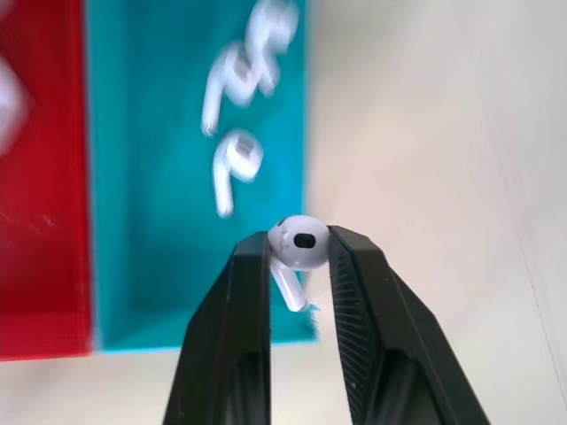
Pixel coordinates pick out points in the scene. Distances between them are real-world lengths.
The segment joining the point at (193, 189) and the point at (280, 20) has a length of 81 millimeters.
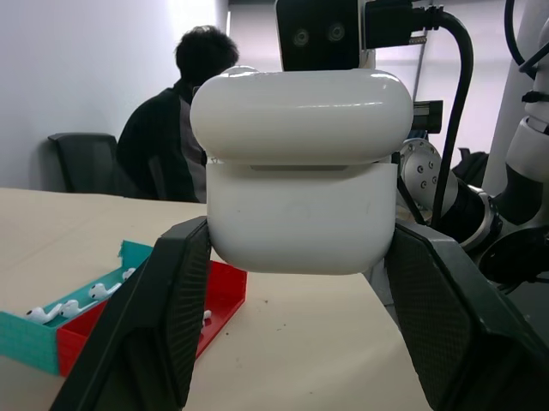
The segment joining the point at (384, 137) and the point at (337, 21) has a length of 103 millimeters.
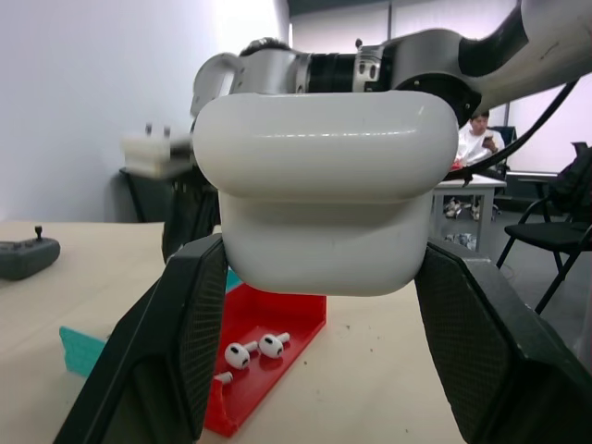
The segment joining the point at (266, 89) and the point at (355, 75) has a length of 69 millimeters.
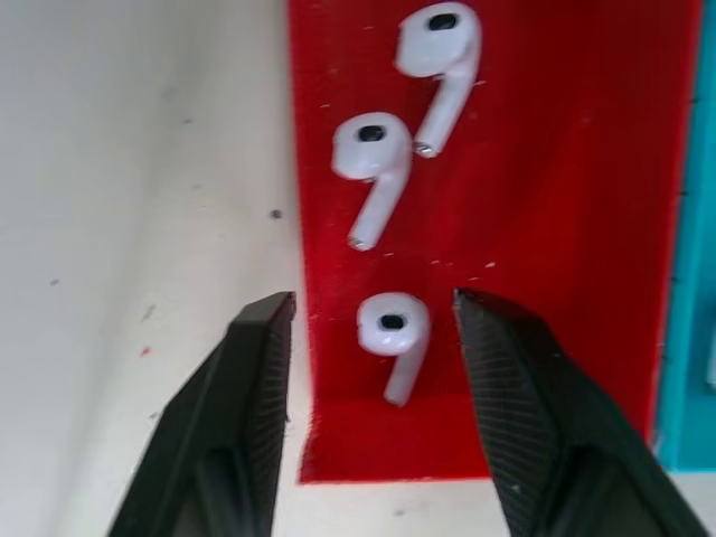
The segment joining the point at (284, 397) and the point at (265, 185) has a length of 58 millimeters.
